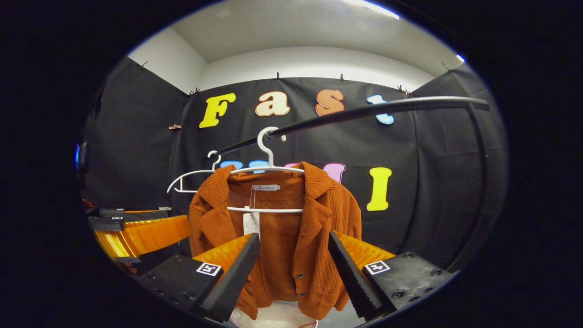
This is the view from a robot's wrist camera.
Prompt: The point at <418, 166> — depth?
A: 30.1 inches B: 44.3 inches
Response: A

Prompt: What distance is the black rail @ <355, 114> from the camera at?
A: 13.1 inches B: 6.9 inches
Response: B

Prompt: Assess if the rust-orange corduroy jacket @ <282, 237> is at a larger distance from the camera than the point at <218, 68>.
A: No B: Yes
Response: A

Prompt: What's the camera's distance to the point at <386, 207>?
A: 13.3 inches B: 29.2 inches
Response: B

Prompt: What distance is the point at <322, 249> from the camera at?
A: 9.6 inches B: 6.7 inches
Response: A

